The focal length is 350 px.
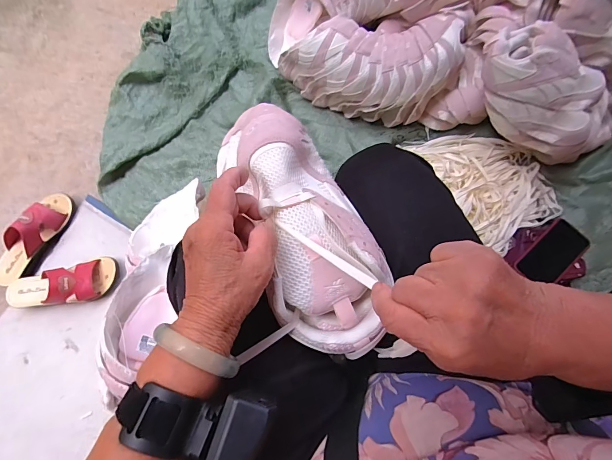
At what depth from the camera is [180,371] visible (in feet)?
0.741

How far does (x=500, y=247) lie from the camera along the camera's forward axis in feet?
2.371

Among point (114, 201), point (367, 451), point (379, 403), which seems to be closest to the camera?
point (367, 451)

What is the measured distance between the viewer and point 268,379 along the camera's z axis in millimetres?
305

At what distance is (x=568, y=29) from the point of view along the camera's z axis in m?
0.620

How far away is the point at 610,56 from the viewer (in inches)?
25.19

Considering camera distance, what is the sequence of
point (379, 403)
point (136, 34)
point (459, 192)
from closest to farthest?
point (379, 403), point (459, 192), point (136, 34)

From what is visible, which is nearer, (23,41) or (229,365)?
(229,365)

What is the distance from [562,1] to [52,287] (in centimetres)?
107.3

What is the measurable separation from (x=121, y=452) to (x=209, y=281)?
112 millimetres

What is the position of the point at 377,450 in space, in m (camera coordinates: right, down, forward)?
(0.054, 0.168, 0.265)

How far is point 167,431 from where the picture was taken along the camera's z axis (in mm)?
212

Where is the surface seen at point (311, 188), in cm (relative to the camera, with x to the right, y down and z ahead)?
(0.5, -3.9, 32.5)

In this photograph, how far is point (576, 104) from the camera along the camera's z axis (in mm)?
615

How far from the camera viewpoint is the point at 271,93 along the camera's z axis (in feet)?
2.685

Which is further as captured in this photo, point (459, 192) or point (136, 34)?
point (136, 34)

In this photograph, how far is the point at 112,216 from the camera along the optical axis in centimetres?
80.8

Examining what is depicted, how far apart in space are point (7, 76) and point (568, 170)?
1.424m

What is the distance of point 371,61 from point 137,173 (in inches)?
23.12

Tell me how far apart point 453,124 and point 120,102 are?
31.14 inches

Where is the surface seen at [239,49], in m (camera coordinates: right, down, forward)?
(-0.169, -0.454, 0.876)

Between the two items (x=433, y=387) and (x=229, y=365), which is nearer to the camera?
(x=229, y=365)

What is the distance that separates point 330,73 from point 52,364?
867 mm
